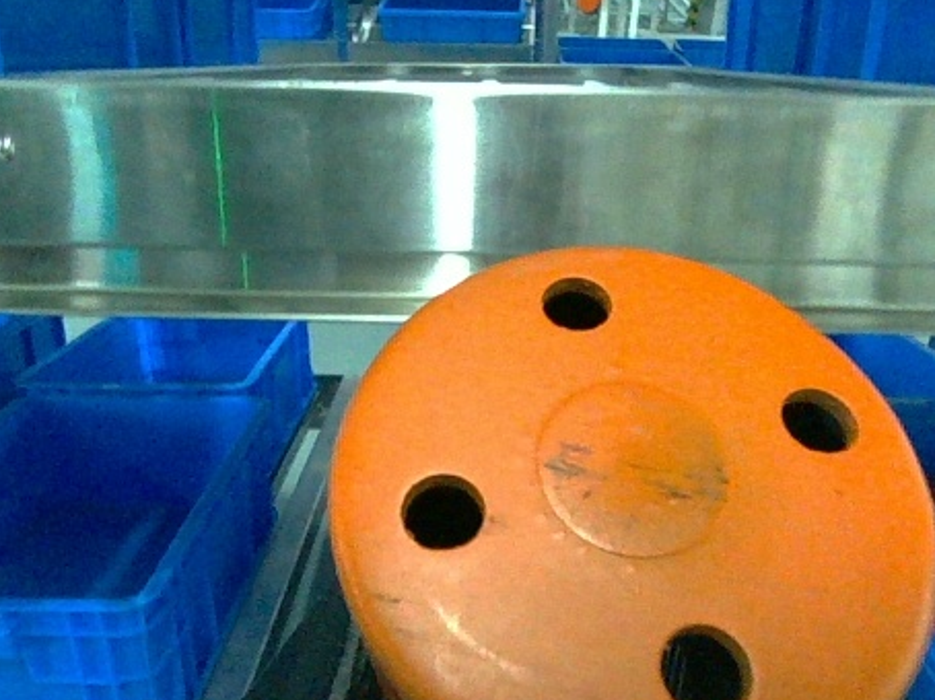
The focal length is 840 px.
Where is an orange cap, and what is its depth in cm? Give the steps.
Pixel: (635, 493)
Endpoints: (359, 393), (914, 671)
Apparent size = √((914 − 359)² + (671 − 393)²) = 621 px
True size ≈ 4.8 cm
Depth = focal length × true size / apparent size = 840 × 4.8 / 621 = 6.5 cm
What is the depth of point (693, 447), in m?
0.06
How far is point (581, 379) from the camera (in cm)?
6.6
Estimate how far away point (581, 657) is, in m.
0.06
